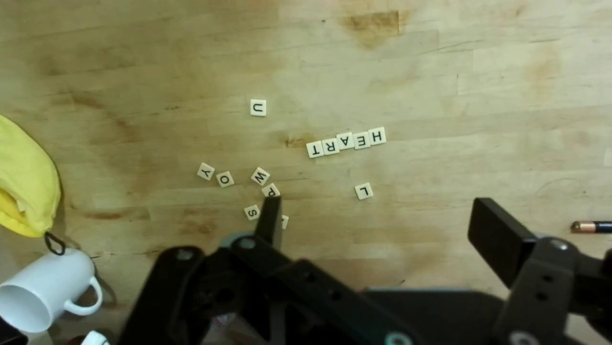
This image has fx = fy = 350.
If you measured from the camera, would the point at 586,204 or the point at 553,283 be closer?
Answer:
The point at 553,283 is the nearer one.
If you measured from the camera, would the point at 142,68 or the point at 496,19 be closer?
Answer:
The point at 496,19 is the nearer one.
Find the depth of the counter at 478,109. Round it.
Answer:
Its depth is about 15in.
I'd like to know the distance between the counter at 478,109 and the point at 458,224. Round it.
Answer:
Around 6in.
